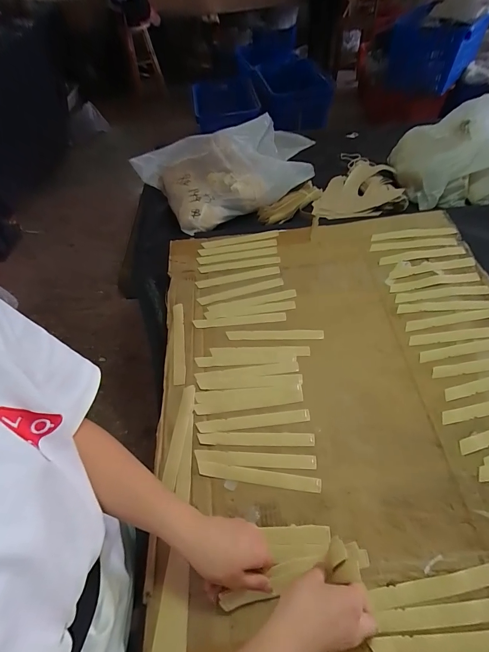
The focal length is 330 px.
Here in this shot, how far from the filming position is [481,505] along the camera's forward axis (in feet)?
1.42

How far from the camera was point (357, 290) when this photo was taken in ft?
2.16

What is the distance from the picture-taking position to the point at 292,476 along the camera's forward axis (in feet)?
1.55

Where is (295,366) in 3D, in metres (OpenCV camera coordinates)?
(0.088, 0.070, 0.572)

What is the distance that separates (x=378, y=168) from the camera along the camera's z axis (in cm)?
86.3

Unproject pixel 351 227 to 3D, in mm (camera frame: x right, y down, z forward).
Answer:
(246, -225, 755)

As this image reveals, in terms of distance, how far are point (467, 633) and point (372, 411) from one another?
0.26 meters

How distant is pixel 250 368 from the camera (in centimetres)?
57.4

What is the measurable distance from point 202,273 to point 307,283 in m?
0.22

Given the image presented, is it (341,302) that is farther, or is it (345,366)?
(341,302)

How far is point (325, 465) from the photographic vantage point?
0.48 meters

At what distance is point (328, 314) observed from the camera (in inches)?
24.58

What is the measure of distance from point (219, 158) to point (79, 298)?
138.1cm

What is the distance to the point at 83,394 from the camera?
35.4 cm

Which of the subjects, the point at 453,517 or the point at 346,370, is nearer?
the point at 453,517

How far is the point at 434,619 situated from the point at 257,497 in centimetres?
23.6

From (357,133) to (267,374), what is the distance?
972 mm

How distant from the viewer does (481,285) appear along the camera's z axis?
639 millimetres

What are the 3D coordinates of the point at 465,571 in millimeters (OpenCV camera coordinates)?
(265, 294, 396)

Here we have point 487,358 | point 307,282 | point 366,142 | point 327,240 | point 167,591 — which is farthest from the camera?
point 366,142

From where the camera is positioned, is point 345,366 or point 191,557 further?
point 345,366

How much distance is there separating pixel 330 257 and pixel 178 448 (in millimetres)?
482

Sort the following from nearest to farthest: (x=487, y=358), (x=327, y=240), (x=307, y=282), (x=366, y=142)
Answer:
1. (x=487, y=358)
2. (x=307, y=282)
3. (x=327, y=240)
4. (x=366, y=142)
